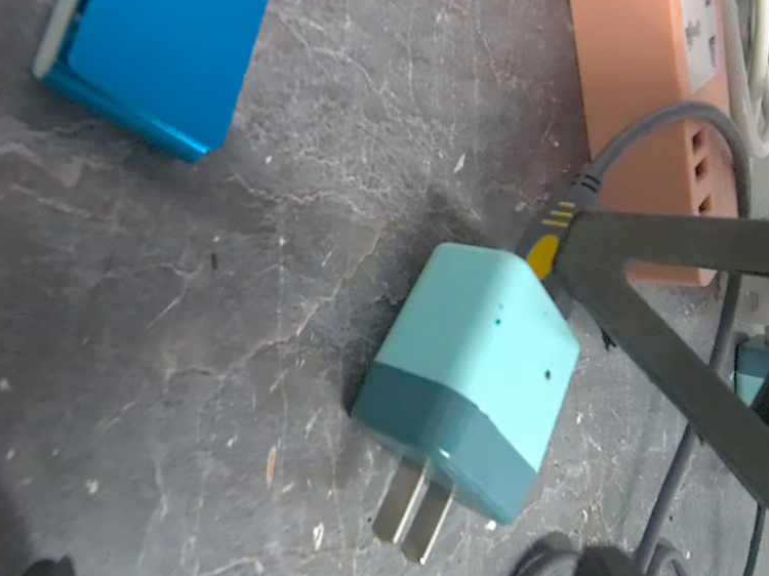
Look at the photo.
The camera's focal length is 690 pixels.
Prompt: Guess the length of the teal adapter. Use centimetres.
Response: My estimate is 6.6 centimetres.

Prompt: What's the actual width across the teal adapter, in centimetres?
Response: Maybe 4.5 centimetres.

